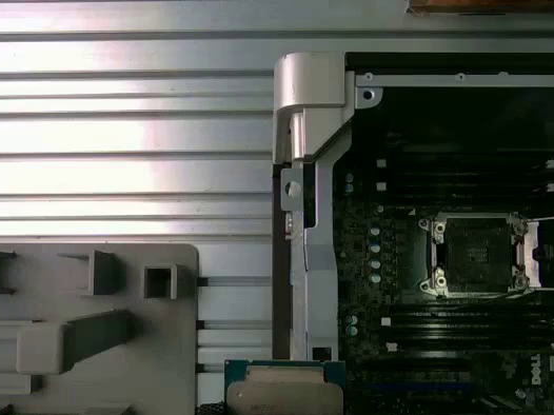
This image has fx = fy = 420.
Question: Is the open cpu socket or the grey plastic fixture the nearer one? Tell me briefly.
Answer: The grey plastic fixture, by the look of it.

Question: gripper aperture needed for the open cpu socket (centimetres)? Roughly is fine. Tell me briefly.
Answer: 9 centimeters or so.

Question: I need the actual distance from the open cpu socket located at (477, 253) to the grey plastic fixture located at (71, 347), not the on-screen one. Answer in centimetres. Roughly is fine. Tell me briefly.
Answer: Close to 34 centimeters.

